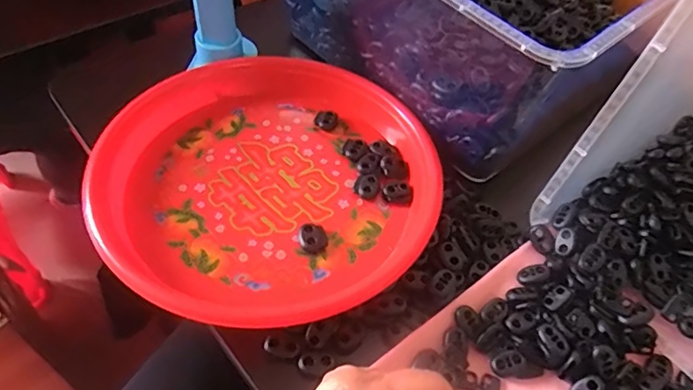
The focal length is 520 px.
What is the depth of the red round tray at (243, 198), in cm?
37.3
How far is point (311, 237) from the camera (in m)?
0.35
